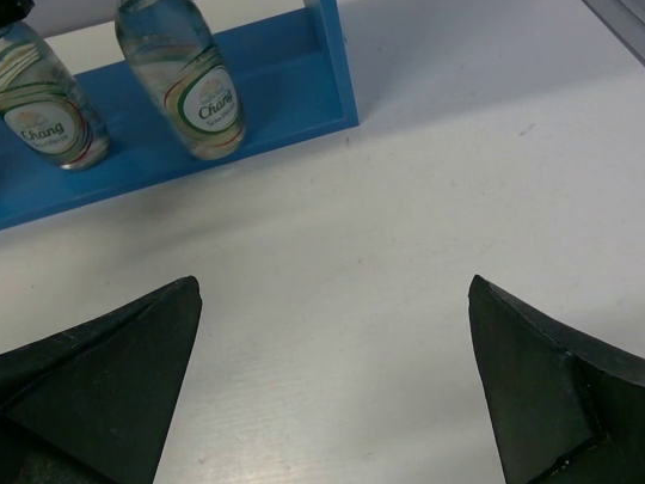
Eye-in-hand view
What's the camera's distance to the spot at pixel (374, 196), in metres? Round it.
About 0.37 m from the camera.
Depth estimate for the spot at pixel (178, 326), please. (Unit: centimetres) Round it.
13 cm.
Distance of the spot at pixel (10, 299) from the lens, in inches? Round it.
The depth is 15 in.
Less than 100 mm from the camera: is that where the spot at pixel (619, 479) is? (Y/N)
Y
